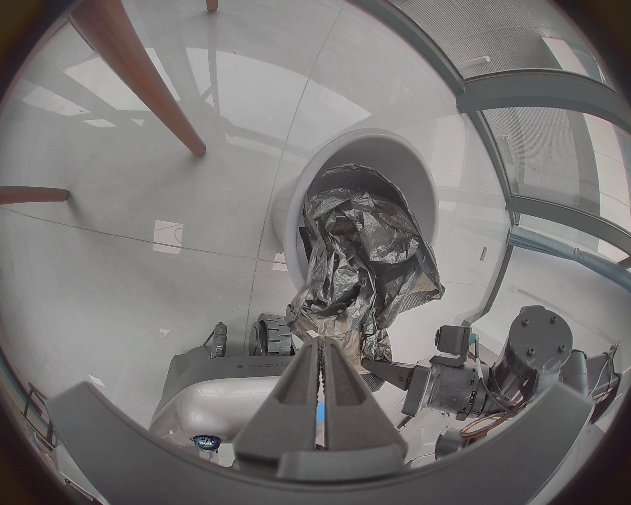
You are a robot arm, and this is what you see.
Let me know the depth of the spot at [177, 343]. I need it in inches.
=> I'd say 13.3 inches.
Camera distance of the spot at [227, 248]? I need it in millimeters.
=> Around 344 millimeters.
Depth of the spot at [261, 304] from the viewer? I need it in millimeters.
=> The spot at [261, 304] sits about 415 millimeters away.
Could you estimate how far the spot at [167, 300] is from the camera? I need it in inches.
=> 12.2 inches or so.
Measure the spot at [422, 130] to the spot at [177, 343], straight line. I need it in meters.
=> It comes to 1.018 meters.
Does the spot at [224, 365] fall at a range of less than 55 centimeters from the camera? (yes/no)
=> Yes
